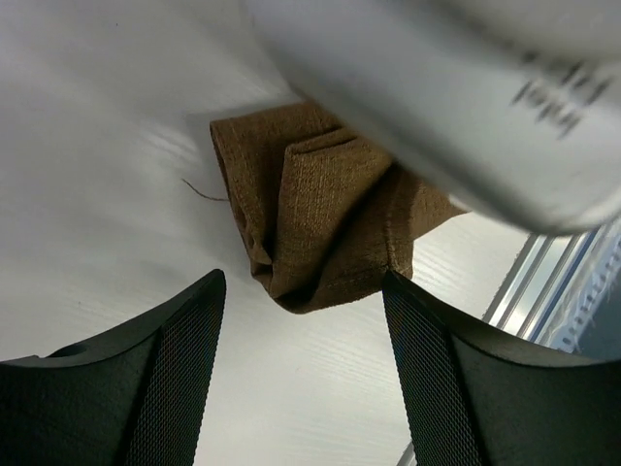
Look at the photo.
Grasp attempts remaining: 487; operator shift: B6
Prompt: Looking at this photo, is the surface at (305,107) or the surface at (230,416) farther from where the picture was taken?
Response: the surface at (230,416)

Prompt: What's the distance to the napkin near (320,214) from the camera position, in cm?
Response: 14.5 cm

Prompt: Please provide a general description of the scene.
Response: A crumpled brown piece of fabric lies on a pale, smooth surface, with a loose thread beside it. Two black, ridged gripper fingers extend from the lower edge, and a blurred, rounded, light grey object with dark lettering covers the upper right. A metallic, rail-like edge is visible at the right.

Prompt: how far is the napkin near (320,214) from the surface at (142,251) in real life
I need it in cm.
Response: 8.3 cm

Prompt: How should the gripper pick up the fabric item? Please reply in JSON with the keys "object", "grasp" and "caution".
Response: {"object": "crumpled brown fabric", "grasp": "Pinch a raised fold between the two fingers and lift slowly.", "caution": "Avoid pressing the fingertips hard against the surface beneath."}

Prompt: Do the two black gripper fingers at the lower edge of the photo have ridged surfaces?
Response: Yes, both black fingers have ridged surfaces.

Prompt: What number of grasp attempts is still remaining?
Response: There are 487 grasp attempts remaining.

